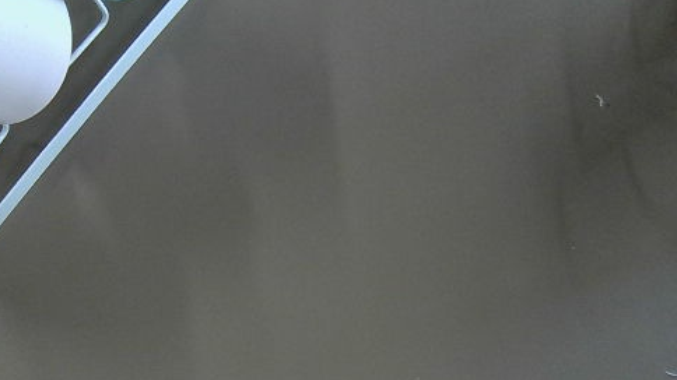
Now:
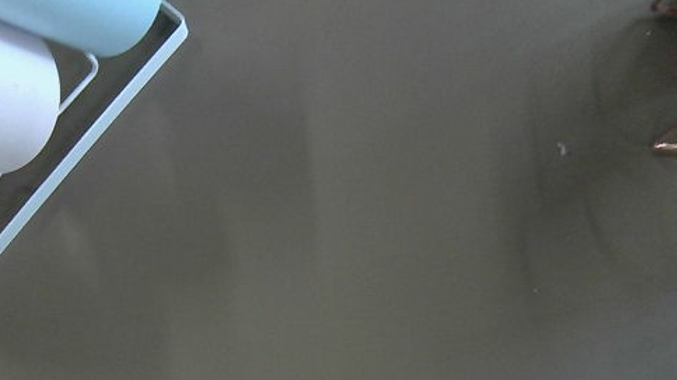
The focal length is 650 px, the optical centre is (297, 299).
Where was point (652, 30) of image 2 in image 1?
out of view
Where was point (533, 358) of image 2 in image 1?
[567, 320]
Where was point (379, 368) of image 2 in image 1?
[406, 331]
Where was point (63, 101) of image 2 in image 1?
[74, 50]
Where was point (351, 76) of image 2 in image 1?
[376, 24]
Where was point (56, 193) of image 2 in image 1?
[67, 150]
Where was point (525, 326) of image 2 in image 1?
[558, 287]
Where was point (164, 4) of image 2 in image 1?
out of view
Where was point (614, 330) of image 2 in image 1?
[653, 291]
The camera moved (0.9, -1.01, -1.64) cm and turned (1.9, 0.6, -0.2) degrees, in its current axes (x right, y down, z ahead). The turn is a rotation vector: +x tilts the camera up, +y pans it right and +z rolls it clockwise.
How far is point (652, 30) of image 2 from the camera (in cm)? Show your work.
In image 1: out of view, so can't triangulate
Estimated depth: about 41.0 cm
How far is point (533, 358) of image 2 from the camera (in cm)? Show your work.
In image 1: (567, 320)
Lens distortion: small
Without the rotation = (567, 320) rotated by (-1.9, -0.6, 0.2) degrees = (559, 342)
Parallax in x = 559 - 533 = 26 px
Pixels from centre = 559 - 297 = 262 px
Depth = (focal length * move right - pixels from centre * move ahead) / parallax = (650 * 0.9 - 262 * (-1.64)) / 26 = (585 - (-429.68)) / 26 = 1014.68 / 26 = 39.0 cm
